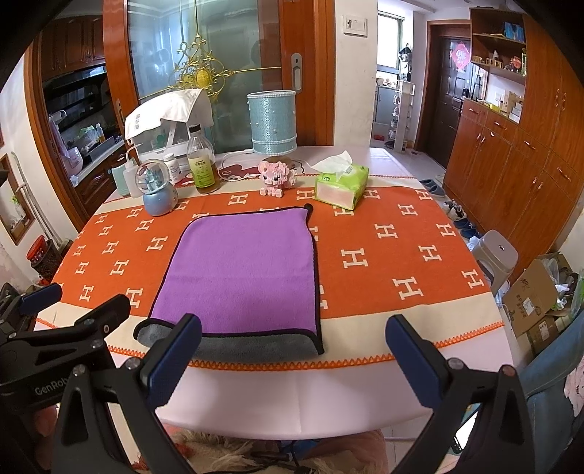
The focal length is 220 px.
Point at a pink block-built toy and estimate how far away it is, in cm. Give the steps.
Position in the image: (276, 177)
Edges: (276, 162), (276, 197)
Apparent size = 197 - 162 = 35 px
Actual size: about 8.8 cm
Distance from the camera = focal length * actual size / apparent size = 220 * 8.8 / 35 = 55.3 cm
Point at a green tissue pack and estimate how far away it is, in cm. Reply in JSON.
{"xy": [341, 191], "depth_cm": 48.7}
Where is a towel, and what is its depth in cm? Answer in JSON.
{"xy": [244, 272], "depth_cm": 39.1}
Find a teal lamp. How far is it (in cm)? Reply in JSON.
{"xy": [272, 109], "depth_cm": 50.5}
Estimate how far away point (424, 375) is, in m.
0.072
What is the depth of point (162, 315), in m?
0.327
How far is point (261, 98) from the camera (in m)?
0.485
